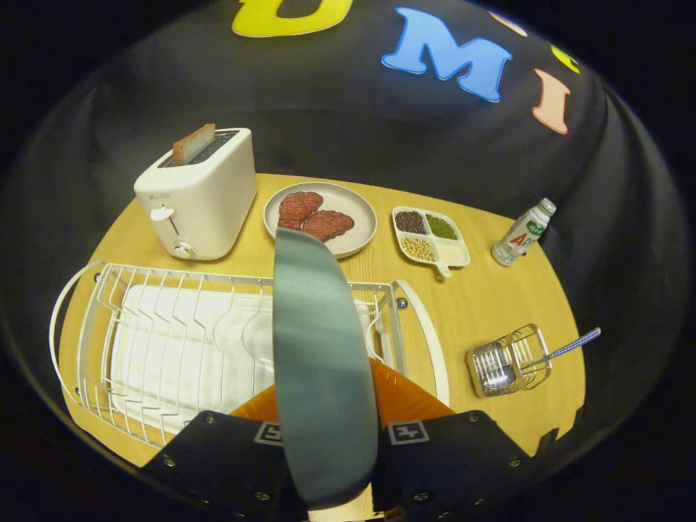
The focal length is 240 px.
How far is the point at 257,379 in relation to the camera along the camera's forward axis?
231 mm

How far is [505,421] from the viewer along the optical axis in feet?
0.72

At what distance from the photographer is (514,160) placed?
0.54 m

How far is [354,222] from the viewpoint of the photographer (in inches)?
16.95

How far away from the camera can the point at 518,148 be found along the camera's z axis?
50.5 centimetres

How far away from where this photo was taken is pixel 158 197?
216mm

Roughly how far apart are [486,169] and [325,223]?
552 mm

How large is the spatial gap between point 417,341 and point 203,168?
389mm

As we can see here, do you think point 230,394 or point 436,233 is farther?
point 436,233

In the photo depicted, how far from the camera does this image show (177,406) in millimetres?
172

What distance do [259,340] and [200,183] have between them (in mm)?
231

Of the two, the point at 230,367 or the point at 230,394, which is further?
the point at 230,367

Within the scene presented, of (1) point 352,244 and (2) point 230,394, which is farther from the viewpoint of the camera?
(1) point 352,244

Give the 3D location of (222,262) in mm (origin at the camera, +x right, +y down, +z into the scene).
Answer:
(-198, 0, 338)

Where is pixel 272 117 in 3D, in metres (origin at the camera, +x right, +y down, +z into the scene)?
(-0.178, -0.396, 0.449)

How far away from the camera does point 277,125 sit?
468 mm

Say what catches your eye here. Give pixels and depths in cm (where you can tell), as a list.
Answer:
- white wire dish rack (166, 341)
- small bottle (523, 232): 37.2 cm
- round wooden table (492, 290): 39.1 cm
- spoon (573, 345)
- grey-green plate (318, 362)
- small wire basket (508, 360)

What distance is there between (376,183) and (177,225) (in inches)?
20.99
